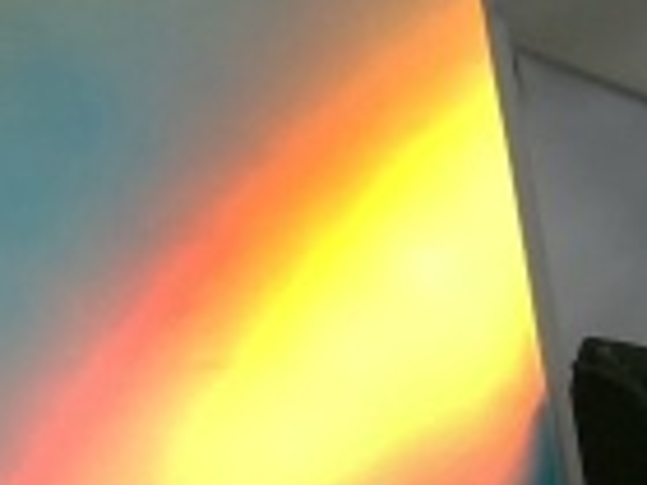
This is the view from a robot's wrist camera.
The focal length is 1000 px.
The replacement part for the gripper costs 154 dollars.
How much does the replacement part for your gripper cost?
The replacement part costs 154 dollars.

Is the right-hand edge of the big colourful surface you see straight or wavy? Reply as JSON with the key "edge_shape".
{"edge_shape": "straight"}

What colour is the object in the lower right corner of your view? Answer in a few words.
Black

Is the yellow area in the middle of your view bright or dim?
Bright

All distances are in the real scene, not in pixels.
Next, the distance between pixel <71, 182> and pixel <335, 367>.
roughly 1.1 inches

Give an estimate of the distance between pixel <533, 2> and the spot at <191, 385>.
The distance is about 12.2 inches.

